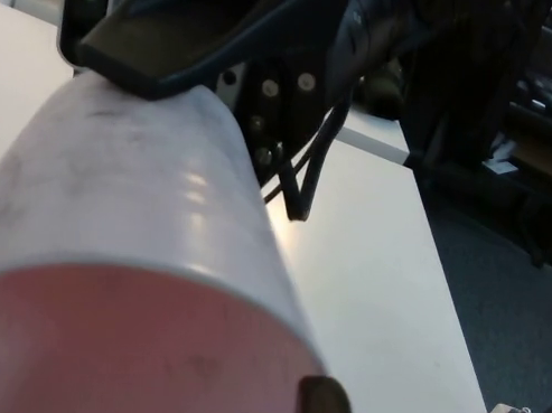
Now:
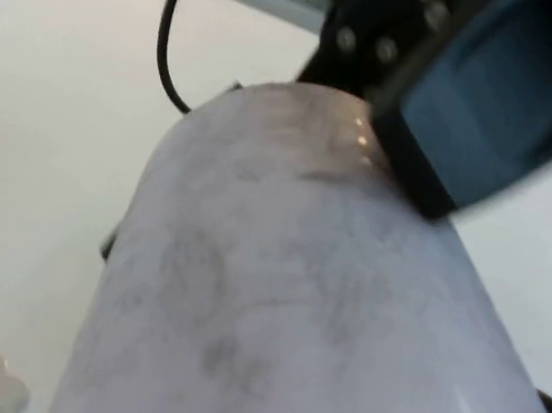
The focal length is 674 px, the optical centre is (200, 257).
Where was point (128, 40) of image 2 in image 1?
[36, 91]
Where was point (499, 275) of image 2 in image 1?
[373, 286]
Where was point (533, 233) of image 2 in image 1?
[403, 252]
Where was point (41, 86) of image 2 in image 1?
out of view
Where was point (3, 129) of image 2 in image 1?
out of view
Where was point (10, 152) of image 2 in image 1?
out of view
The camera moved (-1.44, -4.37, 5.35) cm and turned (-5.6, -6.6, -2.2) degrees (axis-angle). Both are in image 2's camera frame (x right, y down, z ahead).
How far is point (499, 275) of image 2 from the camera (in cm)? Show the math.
Match in image 1: (373, 286)
Lens distortion: small
With the camera's turn undone = (373, 286) rotated by (5.6, 6.6, 2.2) degrees = (459, 228)
Disparity in y = 228 − 275 = -47 px
Pixels from centre = 228 − 257 = -29 px
Depth = (focal length × move down − pixels from centre × move ahead) ÷ disparity = (674 × (-4.37) − (-29) × 5.35) ÷ (-47) = (-2945.38 − (-155.15)) ÷ (-47) = -2790.23 ÷ (-47) = 59.4 cm
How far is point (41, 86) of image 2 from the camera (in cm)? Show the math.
Match in image 1: out of view, so can't triangulate
Depth by eye ≈ 62.7 cm
